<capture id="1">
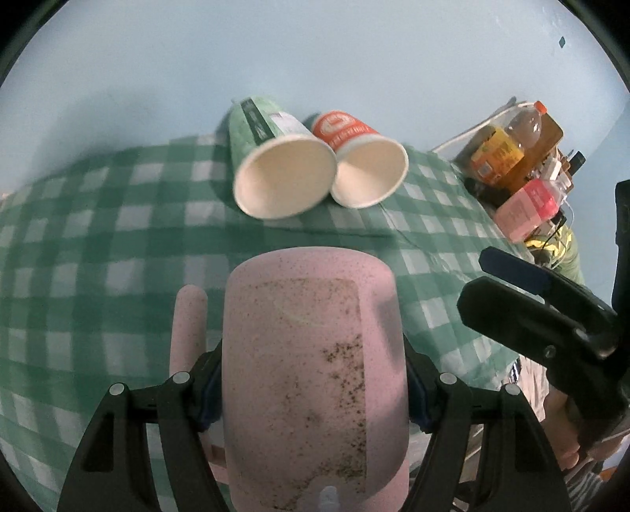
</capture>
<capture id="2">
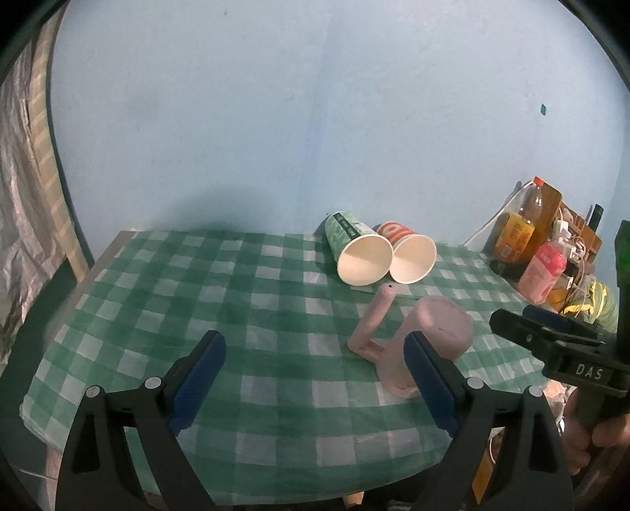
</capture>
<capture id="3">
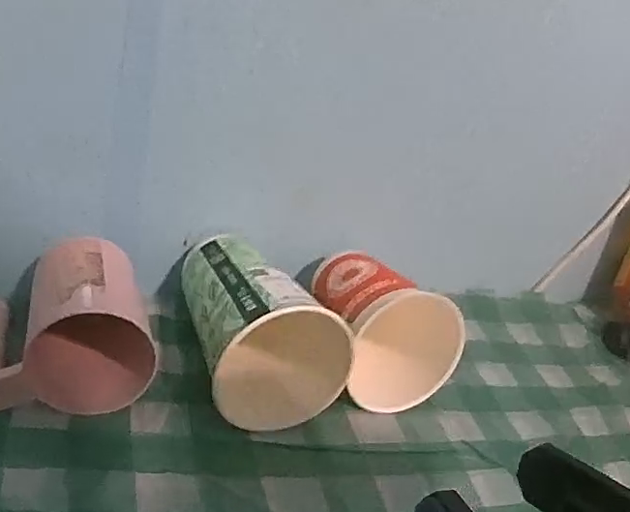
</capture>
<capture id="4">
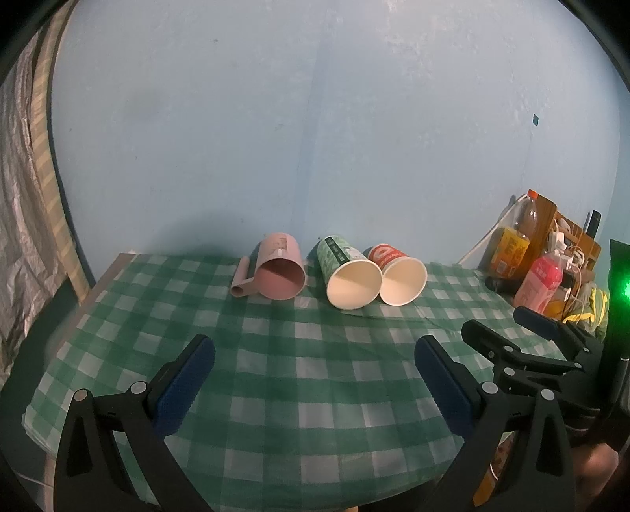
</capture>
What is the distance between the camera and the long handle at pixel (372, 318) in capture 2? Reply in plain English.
About 9.0 inches.
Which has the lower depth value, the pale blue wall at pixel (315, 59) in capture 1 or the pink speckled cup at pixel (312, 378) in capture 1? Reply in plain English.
Closer: the pink speckled cup
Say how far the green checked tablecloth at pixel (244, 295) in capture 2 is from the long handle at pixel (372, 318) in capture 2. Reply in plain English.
Approximately 6.6 inches.
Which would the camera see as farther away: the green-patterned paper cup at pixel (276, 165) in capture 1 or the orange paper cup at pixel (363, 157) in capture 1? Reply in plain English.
I'd go with the orange paper cup.
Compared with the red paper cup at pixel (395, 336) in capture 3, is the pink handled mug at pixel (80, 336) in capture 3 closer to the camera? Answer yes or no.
Yes.
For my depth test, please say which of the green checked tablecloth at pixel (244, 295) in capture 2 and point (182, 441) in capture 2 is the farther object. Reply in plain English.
My answer is the green checked tablecloth at pixel (244, 295) in capture 2.
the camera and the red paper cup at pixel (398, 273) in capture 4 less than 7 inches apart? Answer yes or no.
No.
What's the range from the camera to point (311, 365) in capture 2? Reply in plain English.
Around 9.5 inches.
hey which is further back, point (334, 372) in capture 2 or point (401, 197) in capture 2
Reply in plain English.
It would be point (401, 197) in capture 2.
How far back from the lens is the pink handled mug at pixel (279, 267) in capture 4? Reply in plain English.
I'd say 15.2 inches.
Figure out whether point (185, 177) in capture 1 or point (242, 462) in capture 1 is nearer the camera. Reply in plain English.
The nearer one is point (242, 462) in capture 1.
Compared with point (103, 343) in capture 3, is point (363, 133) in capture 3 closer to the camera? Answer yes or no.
No.
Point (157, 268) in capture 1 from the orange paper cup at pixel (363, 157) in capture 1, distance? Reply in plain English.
Approximately 9.7 inches.
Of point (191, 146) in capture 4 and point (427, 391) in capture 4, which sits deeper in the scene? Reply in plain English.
Point (191, 146) in capture 4 sits farther back.
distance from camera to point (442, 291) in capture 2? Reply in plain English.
That's 15.3 inches.
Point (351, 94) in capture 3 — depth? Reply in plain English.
Depth: 16.5 inches.
